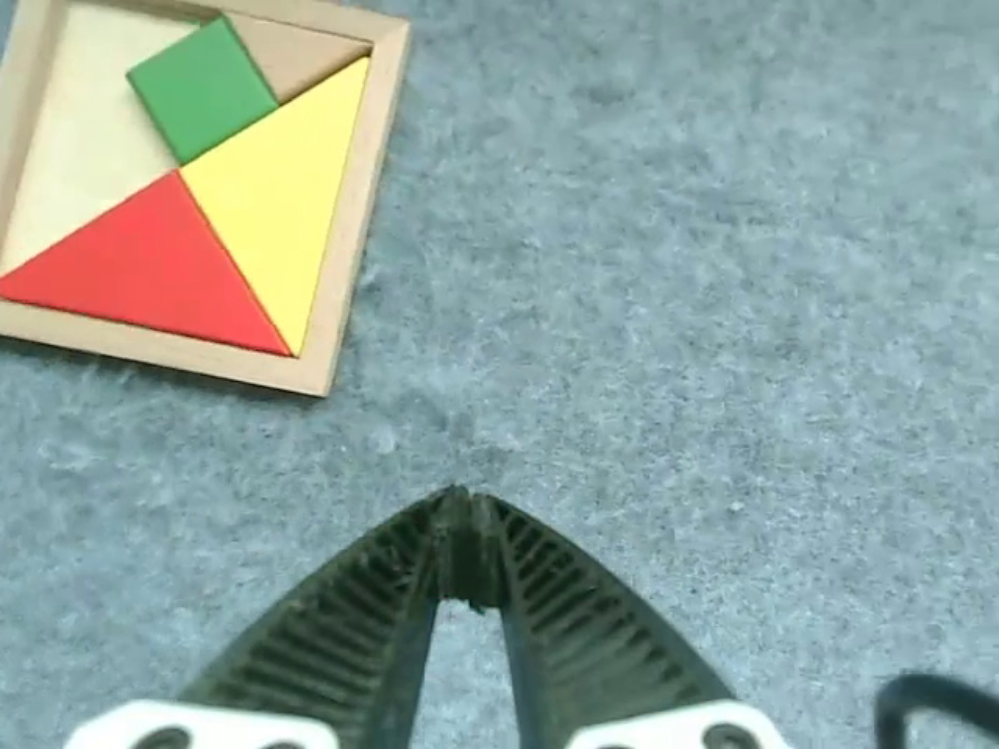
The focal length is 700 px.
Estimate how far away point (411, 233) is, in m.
0.227
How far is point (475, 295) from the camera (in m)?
0.226
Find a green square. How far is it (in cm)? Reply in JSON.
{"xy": [203, 89], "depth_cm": 21.8}
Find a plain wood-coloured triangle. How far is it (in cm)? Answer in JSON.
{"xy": [292, 55], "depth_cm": 22.1}
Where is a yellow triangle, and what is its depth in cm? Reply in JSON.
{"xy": [266, 188], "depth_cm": 21.7}
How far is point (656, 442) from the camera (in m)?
0.224
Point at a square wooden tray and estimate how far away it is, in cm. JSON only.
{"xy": [64, 326], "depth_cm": 21.3}
